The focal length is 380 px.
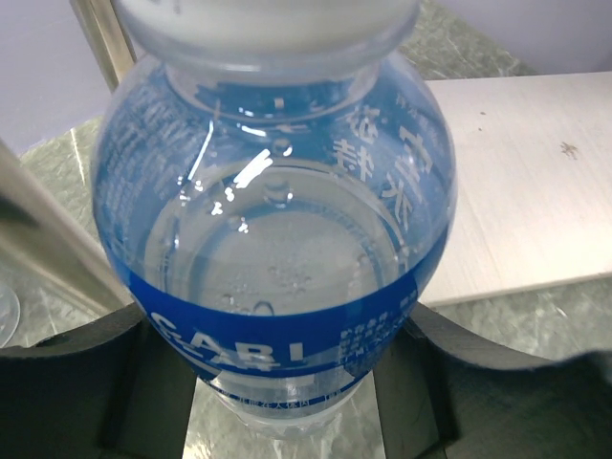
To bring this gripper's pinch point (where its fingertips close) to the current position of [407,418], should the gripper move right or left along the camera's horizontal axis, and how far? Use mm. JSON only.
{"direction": "right", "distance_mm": 30}

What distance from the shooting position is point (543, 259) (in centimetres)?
26.6

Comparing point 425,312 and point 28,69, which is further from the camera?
point 28,69

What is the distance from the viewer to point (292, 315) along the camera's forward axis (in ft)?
0.151

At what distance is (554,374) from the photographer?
0.137 ft

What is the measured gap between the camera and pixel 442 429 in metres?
0.067

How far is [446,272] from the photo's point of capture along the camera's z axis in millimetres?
254

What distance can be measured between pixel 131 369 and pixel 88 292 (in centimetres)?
8.9

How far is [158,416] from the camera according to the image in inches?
3.66

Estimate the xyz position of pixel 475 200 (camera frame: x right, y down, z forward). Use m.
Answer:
(0.130, -0.024, 0.284)

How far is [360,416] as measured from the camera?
267mm

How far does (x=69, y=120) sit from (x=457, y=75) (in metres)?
0.424

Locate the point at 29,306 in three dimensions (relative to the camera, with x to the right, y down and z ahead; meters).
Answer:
(-0.206, 0.056, 0.276)

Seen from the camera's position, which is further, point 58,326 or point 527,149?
point 527,149

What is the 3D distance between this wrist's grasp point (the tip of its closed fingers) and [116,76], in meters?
0.197

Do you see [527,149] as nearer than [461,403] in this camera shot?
No

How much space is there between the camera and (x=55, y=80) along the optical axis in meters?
0.316

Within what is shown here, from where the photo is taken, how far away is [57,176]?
12.90 inches

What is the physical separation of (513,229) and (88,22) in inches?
12.20

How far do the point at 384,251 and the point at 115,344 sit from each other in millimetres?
58

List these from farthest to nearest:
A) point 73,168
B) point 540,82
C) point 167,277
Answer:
point 540,82
point 73,168
point 167,277

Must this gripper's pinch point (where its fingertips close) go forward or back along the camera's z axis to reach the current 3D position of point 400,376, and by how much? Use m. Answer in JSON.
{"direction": "back", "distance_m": 0.054}

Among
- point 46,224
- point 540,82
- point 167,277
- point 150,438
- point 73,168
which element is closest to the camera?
point 167,277

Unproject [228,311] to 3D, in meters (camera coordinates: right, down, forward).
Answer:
(-0.009, 0.010, 0.046)

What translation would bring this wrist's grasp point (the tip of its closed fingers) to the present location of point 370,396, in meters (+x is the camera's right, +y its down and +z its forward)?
(0.054, 0.103, 0.124)

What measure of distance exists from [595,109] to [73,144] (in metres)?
0.487

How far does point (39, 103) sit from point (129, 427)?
34.4 centimetres
